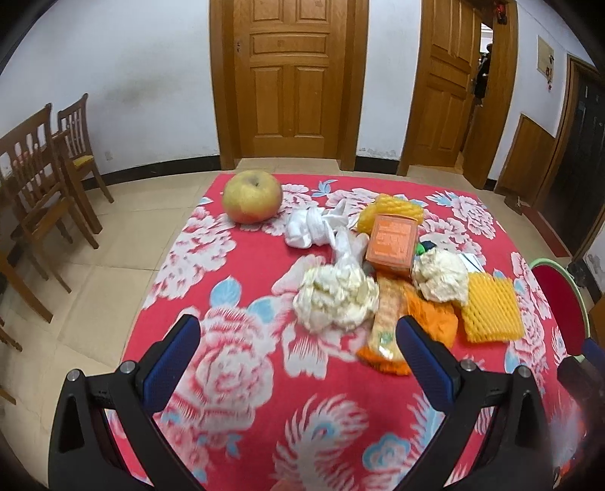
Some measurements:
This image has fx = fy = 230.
Which is the more compact object in reality, the apple or the orange box @ (393, 239)?
[A] the apple
[B] the orange box
Answer: B
Going by the photo, to move the red floral cloth @ (269, 401) to where the orange box @ (393, 239) is, would you go right or left?
[A] right
[B] left
Answer: A
With the orange box @ (393, 239) as the reference, is the apple to its left or right in the image?
[A] right
[B] left
Answer: B
